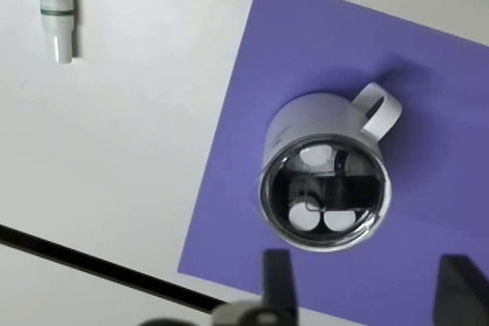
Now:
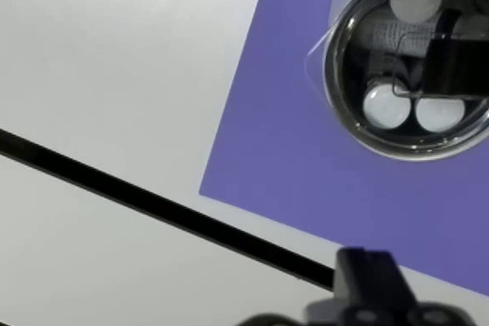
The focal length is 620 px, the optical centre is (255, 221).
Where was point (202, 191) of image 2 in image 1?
[179, 269]
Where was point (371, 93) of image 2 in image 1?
[292, 209]
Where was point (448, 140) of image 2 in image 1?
[347, 237]
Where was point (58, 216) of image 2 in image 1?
[66, 294]
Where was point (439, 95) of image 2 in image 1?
[337, 209]
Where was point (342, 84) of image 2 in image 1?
[272, 206]
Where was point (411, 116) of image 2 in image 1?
[321, 222]
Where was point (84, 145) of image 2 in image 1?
[86, 240]
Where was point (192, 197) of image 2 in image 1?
[173, 274]
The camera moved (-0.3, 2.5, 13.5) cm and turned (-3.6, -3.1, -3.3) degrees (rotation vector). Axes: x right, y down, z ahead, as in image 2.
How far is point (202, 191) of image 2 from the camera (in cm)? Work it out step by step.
In image 1: (179, 269)
Lens distortion: small
Without the rotation = (179, 269) rotated by (3.6, 3.1, 3.3) degrees = (212, 226)
Disparity in y = 226 - 191 = 35 px
Pixels from centre = 226 - 221 = 5 px
Depth = (focal length × move down - pixels from centre × move ahead) / disparity = (620 × 2.5 - 5 × 13.5) / 35 = (1550 - 67.5) / 35 = 1482.5 / 35 = 42.4 cm
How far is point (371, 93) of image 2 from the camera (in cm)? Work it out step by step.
In image 1: (292, 209)
Lens distortion: small
Without the rotation = (292, 209) rotated by (3.6, 3.1, 3.3) degrees = (328, 173)
Disparity in y = 173 - 93 = 80 px
Pixels from centre = 173 - 221 = -48 px
Depth = (focal length × move down - pixels from centre × move ahead) / disparity = (620 × 2.5 - (-48) × 13.5) / 80 = (1550 - (-648)) / 80 = 2198 / 80 = 27.5 cm
